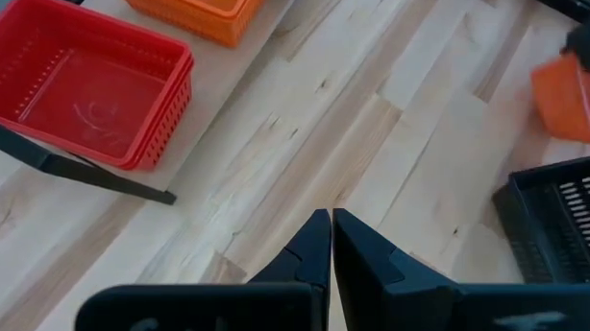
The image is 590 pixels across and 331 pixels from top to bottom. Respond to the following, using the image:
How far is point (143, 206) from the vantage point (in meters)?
0.331

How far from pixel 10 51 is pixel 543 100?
1.839 ft

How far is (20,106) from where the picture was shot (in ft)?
0.949

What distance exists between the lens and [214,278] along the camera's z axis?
313 millimetres

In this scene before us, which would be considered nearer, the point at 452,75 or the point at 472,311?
the point at 472,311

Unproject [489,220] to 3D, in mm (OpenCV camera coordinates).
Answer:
(226, 64, 353)

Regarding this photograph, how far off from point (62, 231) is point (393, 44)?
1.482 feet

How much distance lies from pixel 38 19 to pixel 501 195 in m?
0.494

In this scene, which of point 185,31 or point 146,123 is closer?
point 146,123

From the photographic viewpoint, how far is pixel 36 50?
0.286 metres

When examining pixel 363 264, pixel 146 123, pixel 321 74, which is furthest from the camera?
pixel 321 74

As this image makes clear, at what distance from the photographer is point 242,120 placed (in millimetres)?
371

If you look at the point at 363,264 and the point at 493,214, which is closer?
the point at 363,264

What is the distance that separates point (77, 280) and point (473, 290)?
0.369m

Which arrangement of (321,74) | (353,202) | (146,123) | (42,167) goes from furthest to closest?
(321,74) → (353,202) → (146,123) → (42,167)

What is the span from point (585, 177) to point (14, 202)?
2.043ft

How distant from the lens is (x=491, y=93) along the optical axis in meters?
0.410

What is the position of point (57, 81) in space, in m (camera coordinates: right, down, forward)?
(-0.232, -0.082, 0.305)

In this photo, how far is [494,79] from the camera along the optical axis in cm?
41.8

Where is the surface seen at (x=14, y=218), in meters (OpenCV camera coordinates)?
(-0.285, 0.054, 0.318)

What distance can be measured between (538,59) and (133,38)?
1.697ft

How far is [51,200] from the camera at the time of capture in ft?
1.069

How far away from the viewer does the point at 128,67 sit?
0.315 metres
